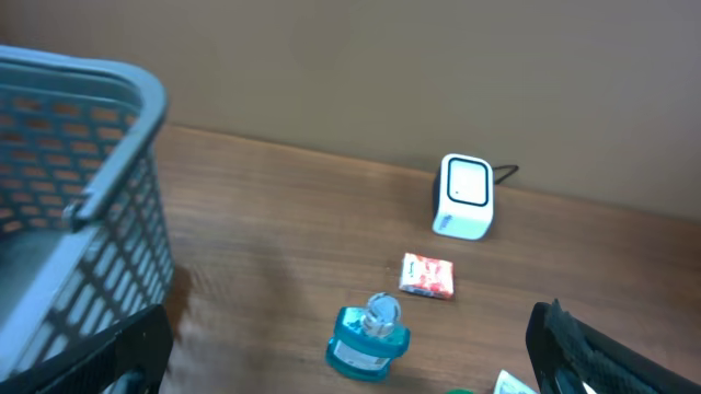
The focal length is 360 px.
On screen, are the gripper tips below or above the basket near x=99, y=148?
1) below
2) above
1
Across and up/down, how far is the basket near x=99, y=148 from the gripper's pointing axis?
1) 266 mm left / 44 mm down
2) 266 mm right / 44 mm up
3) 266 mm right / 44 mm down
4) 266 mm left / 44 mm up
1
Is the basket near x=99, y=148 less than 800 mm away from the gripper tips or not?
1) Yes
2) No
1
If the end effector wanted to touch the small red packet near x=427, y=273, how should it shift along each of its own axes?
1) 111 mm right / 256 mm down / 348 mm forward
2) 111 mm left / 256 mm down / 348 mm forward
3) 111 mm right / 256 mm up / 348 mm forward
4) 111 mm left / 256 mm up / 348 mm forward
1
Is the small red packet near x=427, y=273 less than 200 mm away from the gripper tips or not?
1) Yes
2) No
2
